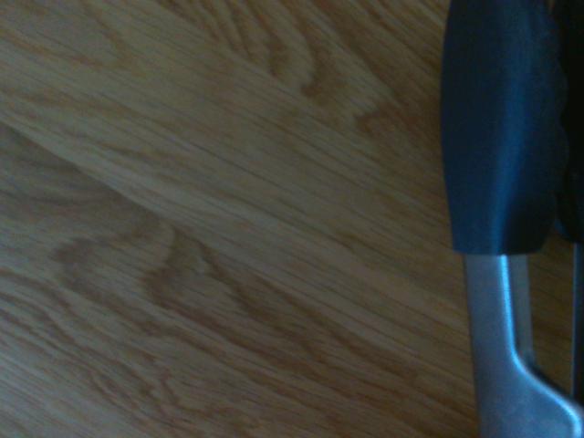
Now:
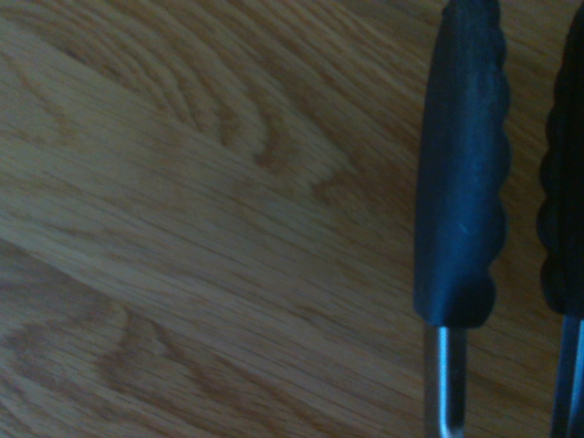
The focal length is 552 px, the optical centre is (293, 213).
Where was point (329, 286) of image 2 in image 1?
[369, 215]
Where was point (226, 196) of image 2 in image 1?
[273, 124]
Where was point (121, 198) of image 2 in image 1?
[173, 121]
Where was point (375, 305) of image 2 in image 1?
[413, 236]
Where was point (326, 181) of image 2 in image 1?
[369, 113]
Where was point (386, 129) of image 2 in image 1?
[428, 65]
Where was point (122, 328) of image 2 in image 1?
[169, 246]
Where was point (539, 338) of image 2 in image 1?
[573, 275]
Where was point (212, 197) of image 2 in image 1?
[259, 124]
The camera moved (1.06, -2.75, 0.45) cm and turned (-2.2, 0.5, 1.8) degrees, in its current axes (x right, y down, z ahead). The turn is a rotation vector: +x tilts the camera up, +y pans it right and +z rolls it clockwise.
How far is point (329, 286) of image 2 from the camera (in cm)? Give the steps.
Match in image 1: (369, 215)
Lens distortion: small
Without the rotation = (369, 215) rotated by (2.2, -0.5, -1.8) degrees = (364, 191)
Shift in y = 191 − 286 = -95 px
Pixels from centre = 191 − 213 = -22 px
Depth = (focal length × move down − pixels from centre × move ahead) ÷ shift = (552 × (-2.75) − (-22) × 0.45) ÷ (-95) = (-1518 − (-9.9)) ÷ (-95) = -1508.1 ÷ (-95) = 15.9 cm
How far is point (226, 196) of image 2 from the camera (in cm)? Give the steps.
Match in image 1: (273, 124)
Lens distortion: small
Without the rotation = (273, 124) rotated by (2.2, -0.5, -1.8) degrees = (265, 103)
Shift in y = 103 − 196 = -93 px
Pixels from centre = 103 − 213 = -110 px
Depth = (focal length × move down − pixels from centre × move ahead) ÷ shift = (552 × (-2.75) − (-110) × 0.45) ÷ (-93) = (-1518 − (-49.5)) ÷ (-93) = -1468.5 ÷ (-93) = 15.8 cm
